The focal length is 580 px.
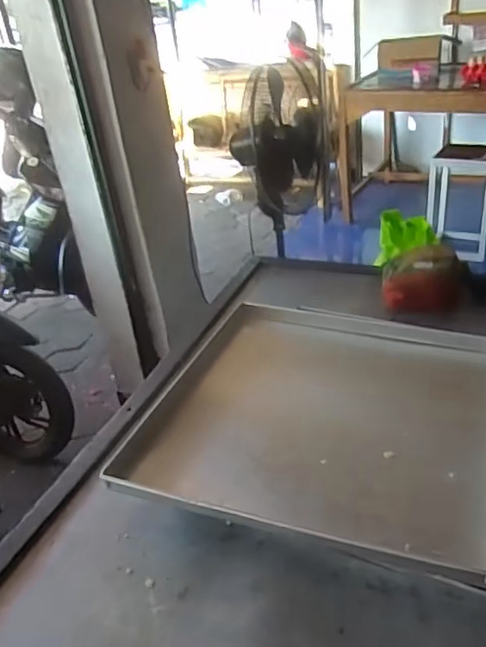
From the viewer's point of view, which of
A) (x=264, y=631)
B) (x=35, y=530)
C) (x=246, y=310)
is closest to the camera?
(x=264, y=631)

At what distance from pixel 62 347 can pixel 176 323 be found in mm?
882

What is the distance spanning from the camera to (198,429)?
0.877 metres

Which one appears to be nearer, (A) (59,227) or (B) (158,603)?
(B) (158,603)

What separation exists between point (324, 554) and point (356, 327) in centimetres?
48.4

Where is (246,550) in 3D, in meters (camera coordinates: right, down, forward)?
(0.004, 0.284, 0.714)

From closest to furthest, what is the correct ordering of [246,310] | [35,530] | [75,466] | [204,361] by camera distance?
[35,530] → [75,466] → [204,361] → [246,310]

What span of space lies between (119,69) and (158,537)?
1.271 metres

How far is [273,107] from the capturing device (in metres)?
1.582

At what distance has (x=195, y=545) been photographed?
0.729m

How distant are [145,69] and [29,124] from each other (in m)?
0.915

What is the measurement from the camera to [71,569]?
28.72 inches

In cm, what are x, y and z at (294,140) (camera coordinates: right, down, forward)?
(14.6, -51.6, 164.0)

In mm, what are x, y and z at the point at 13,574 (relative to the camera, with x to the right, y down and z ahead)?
(-290, 318, 736)

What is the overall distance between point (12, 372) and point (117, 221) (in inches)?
27.30

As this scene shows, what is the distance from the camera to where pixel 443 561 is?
0.630m

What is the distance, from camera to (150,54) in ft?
5.352

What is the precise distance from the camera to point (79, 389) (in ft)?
8.521

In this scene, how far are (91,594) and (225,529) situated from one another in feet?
0.577

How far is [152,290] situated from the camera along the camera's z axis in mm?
1870

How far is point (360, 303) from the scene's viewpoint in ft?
4.012

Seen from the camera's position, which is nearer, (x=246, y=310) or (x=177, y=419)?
(x=177, y=419)

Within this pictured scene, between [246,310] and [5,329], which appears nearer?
[246,310]
